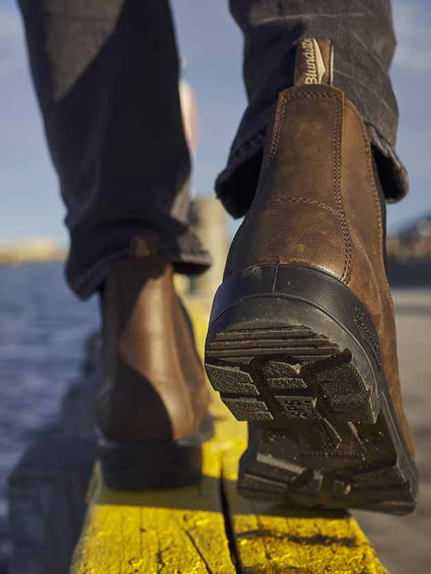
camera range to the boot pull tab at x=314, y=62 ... 28.1 inches.
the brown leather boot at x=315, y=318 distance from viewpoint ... 24.5 inches.
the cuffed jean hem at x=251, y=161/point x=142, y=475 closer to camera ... The cuffed jean hem at x=251, y=161.
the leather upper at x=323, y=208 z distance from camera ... 26.6 inches.
